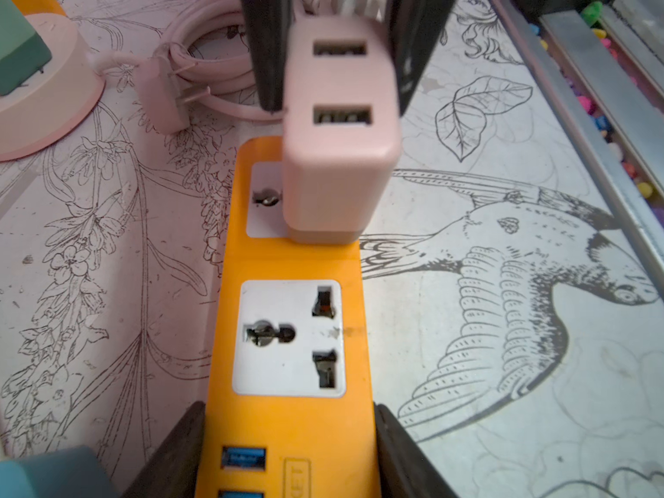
Input: How far is the socket at (290, 341) beyond where the jaws currently end, along the gripper axis? Answer in a sentence.
Output: Counting only the direction the gripper points, the socket at (290, 341) is ahead of the jaw tips by 0.005 m.
Input: Sideways adjustment for the plug at (342, 128)? Answer in a sentence.
Output: Measured sideways from the fingers, the position of the plug at (342, 128) is 0.011 m to the right.
Input: am I lined up on the socket at (290, 341) to within 0.04 m
Reply YES or NO.
Output: YES
